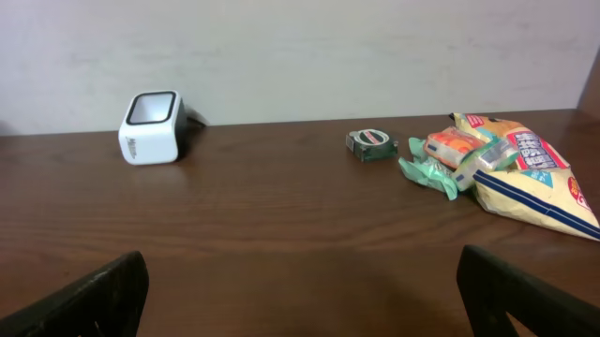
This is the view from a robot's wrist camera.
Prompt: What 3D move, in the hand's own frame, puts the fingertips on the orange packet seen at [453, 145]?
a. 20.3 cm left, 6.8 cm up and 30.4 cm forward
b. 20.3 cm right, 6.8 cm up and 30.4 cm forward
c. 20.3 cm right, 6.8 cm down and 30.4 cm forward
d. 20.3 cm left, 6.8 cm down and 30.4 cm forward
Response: c

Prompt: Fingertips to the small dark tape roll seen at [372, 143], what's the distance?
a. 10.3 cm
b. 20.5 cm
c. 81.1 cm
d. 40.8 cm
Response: d

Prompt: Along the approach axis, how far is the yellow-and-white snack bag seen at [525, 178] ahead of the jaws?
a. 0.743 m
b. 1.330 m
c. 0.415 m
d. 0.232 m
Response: d

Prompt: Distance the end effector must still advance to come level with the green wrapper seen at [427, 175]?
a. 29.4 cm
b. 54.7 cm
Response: a

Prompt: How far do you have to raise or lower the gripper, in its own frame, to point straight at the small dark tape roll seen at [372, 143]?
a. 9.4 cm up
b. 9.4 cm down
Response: b

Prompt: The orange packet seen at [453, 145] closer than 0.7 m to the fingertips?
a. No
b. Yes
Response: b

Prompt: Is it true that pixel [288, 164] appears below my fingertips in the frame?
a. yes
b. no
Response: b

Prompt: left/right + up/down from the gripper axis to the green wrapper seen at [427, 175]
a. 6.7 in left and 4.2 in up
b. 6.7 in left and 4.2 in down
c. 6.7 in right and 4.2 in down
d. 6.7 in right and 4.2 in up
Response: c

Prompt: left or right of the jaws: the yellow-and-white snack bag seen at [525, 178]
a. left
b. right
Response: b

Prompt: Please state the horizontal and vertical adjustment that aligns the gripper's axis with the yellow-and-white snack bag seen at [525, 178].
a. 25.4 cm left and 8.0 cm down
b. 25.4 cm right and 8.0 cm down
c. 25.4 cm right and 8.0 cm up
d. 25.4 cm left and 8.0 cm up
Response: b

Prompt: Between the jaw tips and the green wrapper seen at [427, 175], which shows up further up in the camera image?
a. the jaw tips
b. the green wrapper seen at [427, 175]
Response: b

